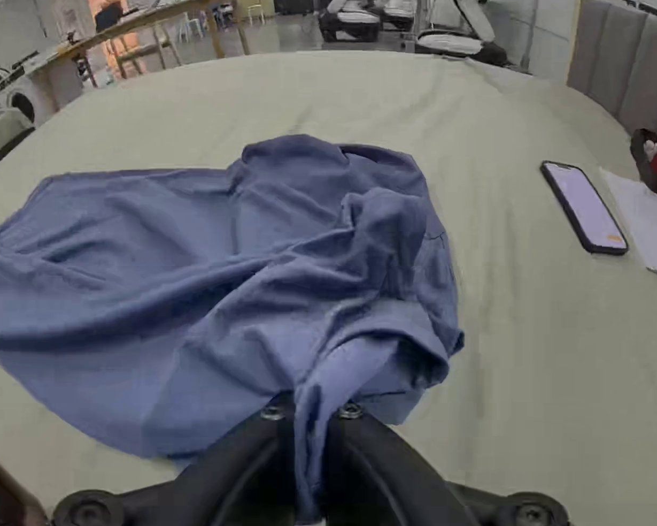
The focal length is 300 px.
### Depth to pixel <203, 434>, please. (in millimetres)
130 millimetres

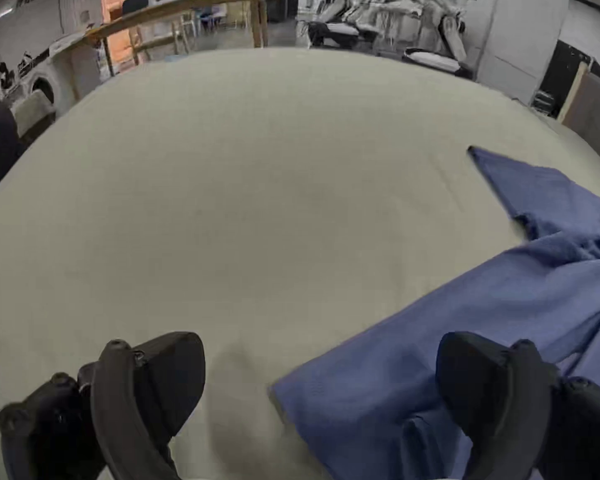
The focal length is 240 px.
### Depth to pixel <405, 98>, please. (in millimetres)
323 millimetres

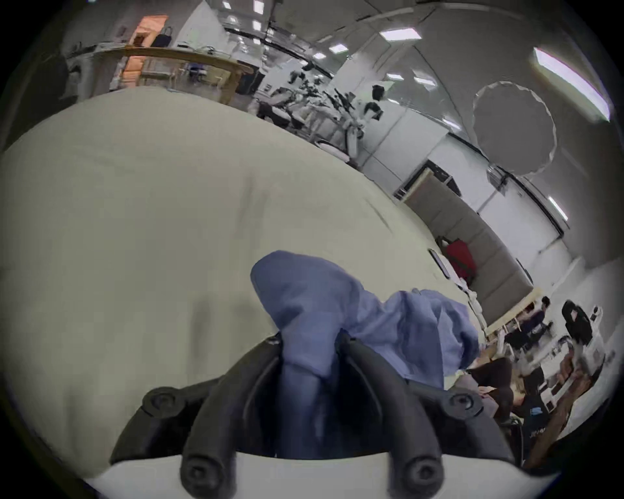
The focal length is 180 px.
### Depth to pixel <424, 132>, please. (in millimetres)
2281 millimetres

